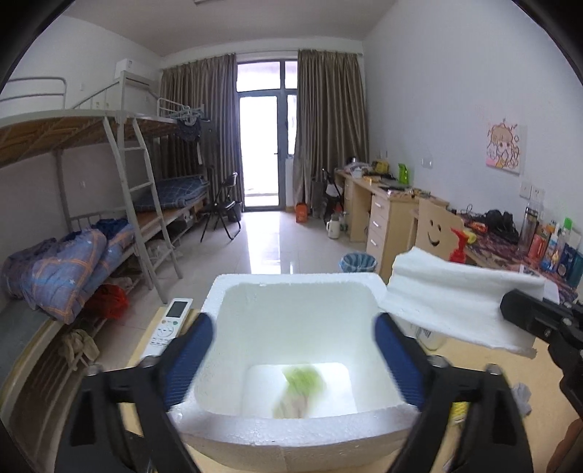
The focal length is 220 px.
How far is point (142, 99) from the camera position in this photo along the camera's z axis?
7.210 ft

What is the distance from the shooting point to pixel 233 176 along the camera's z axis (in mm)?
2426

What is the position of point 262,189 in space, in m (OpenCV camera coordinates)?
(-0.494, -1.058, 3.566)

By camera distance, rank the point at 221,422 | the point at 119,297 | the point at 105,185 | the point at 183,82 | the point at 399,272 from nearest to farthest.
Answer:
the point at 221,422 → the point at 399,272 → the point at 119,297 → the point at 105,185 → the point at 183,82

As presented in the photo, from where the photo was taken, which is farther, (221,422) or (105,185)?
(105,185)

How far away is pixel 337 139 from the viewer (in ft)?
10.027

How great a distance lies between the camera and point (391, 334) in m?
0.084

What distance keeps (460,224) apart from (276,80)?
136.61 inches

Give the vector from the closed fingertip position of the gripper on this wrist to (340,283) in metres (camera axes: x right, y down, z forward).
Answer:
(0.048, -0.004, 0.089)

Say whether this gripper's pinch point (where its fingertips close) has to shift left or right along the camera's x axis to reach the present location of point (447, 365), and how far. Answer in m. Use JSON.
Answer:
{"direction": "right", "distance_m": 0.057}

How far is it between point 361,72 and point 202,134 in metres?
2.641

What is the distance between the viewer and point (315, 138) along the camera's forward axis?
301.3cm

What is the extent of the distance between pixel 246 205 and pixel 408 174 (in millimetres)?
2543

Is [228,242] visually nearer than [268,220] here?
Yes

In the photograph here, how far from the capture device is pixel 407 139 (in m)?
1.930

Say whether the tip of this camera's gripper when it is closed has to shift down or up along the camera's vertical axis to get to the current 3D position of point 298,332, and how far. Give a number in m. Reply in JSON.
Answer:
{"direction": "down", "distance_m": 0.055}

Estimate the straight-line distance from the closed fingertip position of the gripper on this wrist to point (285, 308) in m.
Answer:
0.100

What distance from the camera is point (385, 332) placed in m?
0.090

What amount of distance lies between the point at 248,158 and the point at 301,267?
2.243m

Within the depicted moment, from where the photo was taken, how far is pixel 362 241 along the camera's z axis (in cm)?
249.6

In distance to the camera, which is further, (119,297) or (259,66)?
(259,66)

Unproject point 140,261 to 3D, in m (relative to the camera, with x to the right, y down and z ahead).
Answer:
(-1.264, 0.070, 1.544)

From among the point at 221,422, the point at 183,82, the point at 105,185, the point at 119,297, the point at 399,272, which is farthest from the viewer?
the point at 183,82

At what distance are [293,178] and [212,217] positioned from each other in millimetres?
1366

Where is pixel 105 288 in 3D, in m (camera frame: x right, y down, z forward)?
(-1.366, 0.256, 1.199)

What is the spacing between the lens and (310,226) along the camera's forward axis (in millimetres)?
2963

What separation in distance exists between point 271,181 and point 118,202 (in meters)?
2.367
